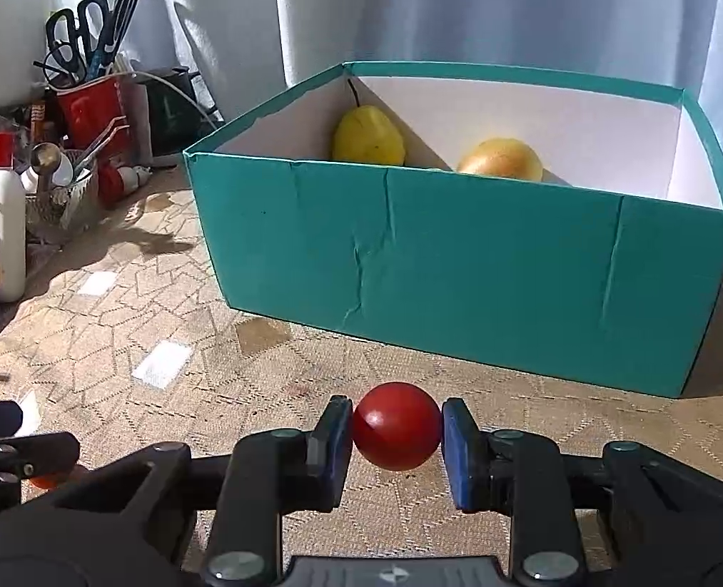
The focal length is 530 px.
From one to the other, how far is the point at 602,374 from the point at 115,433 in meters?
0.263

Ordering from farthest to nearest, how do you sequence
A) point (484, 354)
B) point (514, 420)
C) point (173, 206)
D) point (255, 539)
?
point (173, 206) > point (484, 354) > point (514, 420) > point (255, 539)

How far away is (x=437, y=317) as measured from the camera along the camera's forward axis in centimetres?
27.2

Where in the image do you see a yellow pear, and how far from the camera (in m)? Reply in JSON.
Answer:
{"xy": [367, 138], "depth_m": 0.412}

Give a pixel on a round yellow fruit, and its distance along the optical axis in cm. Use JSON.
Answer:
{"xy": [501, 159], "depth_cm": 36.8}

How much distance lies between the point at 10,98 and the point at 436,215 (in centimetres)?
52.0

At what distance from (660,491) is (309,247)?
8.97 inches

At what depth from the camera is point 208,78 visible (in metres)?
0.548

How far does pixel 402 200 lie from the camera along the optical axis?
0.238m

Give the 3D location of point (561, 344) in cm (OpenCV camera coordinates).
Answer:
(9.8, 2.5, 25.0)

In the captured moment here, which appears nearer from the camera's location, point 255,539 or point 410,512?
point 255,539

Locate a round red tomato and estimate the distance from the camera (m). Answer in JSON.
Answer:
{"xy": [396, 426], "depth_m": 0.120}

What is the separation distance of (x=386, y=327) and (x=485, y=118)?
0.212m

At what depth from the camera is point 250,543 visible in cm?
6.3

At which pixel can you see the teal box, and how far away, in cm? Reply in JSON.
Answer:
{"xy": [459, 259], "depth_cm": 24.5}

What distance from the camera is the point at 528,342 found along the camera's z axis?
25.8 centimetres

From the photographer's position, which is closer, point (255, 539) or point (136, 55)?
point (255, 539)

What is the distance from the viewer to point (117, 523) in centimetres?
6.3

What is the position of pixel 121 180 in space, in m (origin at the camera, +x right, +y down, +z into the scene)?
(-0.267, -0.124, 0.540)

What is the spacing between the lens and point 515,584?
0.176ft

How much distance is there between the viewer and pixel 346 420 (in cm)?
11.8
